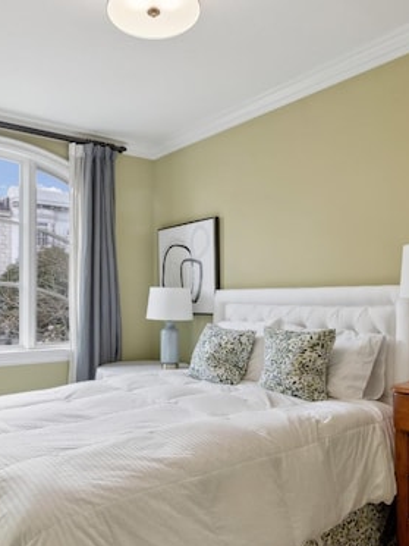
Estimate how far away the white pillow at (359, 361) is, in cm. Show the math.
Endpoints: (362, 333), (341, 400)
True size ≈ 37.7 cm
Apparent size = √((362 − 341)² + (400 − 333)²) = 70 px
Focal length ≈ 480 px
Distance = focal length × true size / apparent size = 480 × 37.7 / 70 = 258.5 cm
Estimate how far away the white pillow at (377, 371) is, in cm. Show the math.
Endpoints: (386, 337), (368, 400)
True size ≈ 35.4 cm
Apparent size = √((386 − 368)² + (400 − 337)²) = 66 px
Distance = focal length × true size / apparent size = 480 × 35.4 / 66 = 257.5 cm
